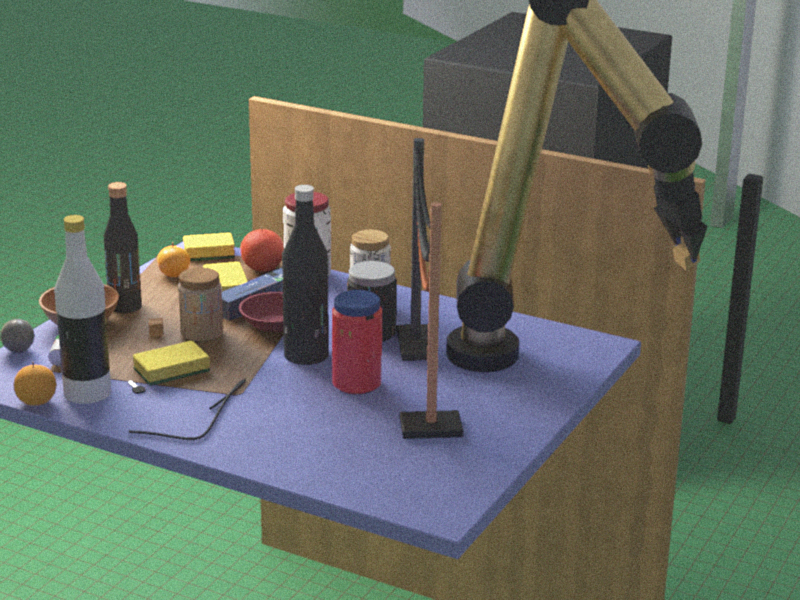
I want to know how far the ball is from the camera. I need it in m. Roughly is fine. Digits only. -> 2.7
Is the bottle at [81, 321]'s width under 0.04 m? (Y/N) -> N
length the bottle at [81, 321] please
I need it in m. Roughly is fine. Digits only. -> 0.3
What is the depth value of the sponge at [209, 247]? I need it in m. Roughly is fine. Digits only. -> 3.1
